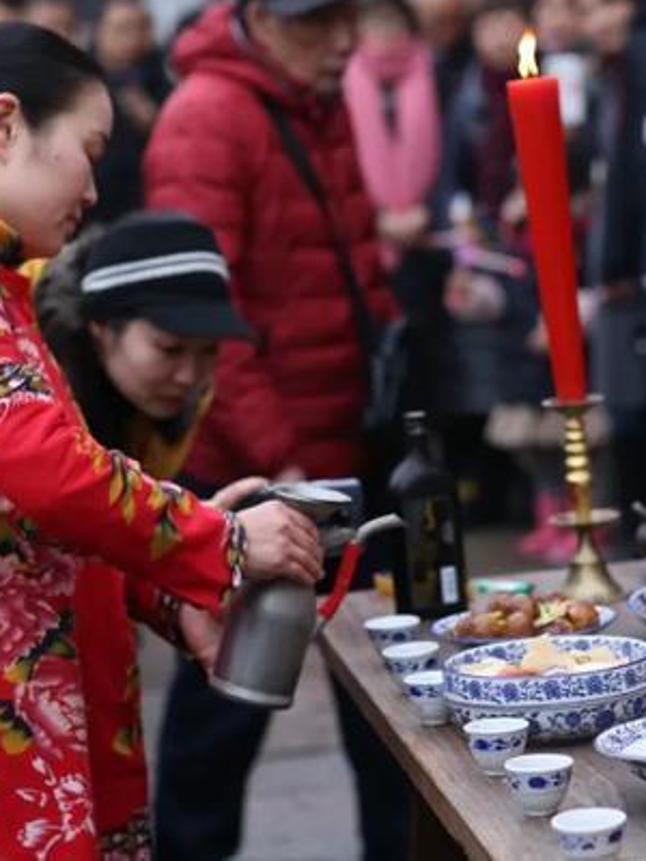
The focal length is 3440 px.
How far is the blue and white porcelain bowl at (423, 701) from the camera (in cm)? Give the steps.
Opposite edges: (422, 670), (432, 726)
Real span ≈ 6.3 cm
Apparent span = √((432 - 422)² + (726 - 670)²) = 57 px
Depth = focal length · real span / apparent span = 3440 · 6.3 / 57 = 380.2 cm
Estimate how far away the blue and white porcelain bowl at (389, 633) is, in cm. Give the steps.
Opposite edges: (367, 635), (421, 621)
Real span ≈ 7.3 cm
Apparent span = √((421 - 367)² + (635 - 621)²) = 56 px
Depth = focal length · real span / apparent span = 3440 · 7.3 / 56 = 448.4 cm
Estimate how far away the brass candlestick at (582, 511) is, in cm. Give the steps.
Opposite edges: (585, 398), (595, 603)
Real span ≈ 27.8 cm
Apparent span = √((595 - 585)² + (603 - 398)²) = 205 px
Depth = focal length · real span / apparent span = 3440 · 27.8 / 205 = 466.5 cm
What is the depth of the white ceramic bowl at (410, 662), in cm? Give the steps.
Opposite edges: (384, 666), (439, 645)
Real span ≈ 7.0 cm
Apparent span = √((439 - 384)² + (666 - 645)²) = 59 px
Depth = focal length · real span / apparent span = 3440 · 7.0 / 59 = 408.1 cm
